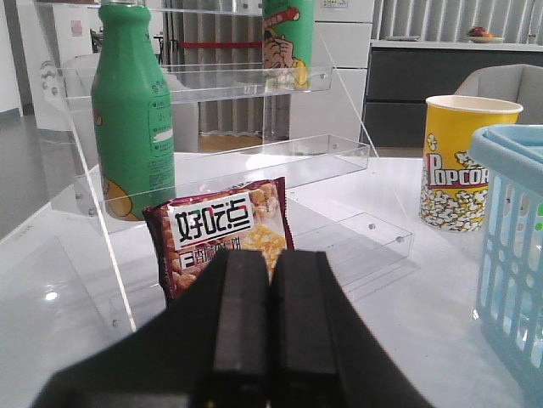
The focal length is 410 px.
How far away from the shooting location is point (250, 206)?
1.279ft

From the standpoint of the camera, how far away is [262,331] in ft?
0.268

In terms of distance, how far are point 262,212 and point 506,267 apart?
0.702 ft

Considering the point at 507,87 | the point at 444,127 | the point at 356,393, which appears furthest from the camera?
the point at 507,87

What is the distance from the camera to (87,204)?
0.365 metres

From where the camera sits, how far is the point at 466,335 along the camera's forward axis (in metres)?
0.397

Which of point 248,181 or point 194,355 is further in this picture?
point 248,181

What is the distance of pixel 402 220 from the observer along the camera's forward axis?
0.633 m

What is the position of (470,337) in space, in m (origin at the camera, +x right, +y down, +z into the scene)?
(0.187, 0.143, 0.395)

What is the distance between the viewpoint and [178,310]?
0.085 m

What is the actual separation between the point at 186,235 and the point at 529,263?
270mm

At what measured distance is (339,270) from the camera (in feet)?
1.630

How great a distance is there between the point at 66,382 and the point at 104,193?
34.4 cm

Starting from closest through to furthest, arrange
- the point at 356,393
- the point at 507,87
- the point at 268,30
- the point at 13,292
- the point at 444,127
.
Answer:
1. the point at 356,393
2. the point at 13,292
3. the point at 268,30
4. the point at 444,127
5. the point at 507,87

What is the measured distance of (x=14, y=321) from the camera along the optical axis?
39.8 cm

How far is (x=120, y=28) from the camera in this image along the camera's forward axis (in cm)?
33.2

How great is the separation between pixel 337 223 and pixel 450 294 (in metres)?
0.198

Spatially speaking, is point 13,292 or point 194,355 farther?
point 13,292

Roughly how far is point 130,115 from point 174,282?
14.4 centimetres

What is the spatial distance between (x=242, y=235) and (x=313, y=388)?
0.315 metres

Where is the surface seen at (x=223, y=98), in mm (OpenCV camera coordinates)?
(-55, -98, 471)

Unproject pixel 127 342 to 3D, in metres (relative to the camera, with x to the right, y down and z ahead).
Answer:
(-0.025, 0.027, 0.072)
